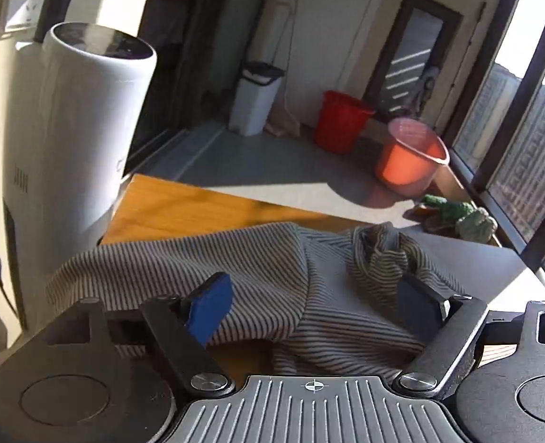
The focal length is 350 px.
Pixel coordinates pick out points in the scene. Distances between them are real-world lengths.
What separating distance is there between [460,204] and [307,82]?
1.291m

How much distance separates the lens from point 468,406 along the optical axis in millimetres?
52

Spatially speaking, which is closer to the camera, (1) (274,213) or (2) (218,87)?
(1) (274,213)

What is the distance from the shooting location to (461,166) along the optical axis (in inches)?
79.50

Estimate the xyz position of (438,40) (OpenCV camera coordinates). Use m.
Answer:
(1.111, -1.229, 1.999)

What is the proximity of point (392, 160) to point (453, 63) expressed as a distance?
922mm

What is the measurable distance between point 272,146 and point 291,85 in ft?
1.721

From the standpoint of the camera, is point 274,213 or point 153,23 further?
point 153,23

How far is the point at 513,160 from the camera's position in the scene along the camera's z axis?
154.0 cm

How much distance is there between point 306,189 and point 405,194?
24.84 inches

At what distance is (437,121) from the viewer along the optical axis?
2.293m

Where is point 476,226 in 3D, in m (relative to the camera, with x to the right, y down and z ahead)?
(0.941, 0.039, 1.458)

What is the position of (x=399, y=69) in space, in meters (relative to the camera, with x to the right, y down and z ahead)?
(0.857, -1.034, 2.166)

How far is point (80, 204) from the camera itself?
292mm

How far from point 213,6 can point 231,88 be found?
944mm

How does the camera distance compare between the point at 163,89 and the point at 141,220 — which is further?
the point at 163,89

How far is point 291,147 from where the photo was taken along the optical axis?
2156mm

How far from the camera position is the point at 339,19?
2020mm

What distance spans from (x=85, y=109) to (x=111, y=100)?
0.90 inches

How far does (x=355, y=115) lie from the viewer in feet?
6.820

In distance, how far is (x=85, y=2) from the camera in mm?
461
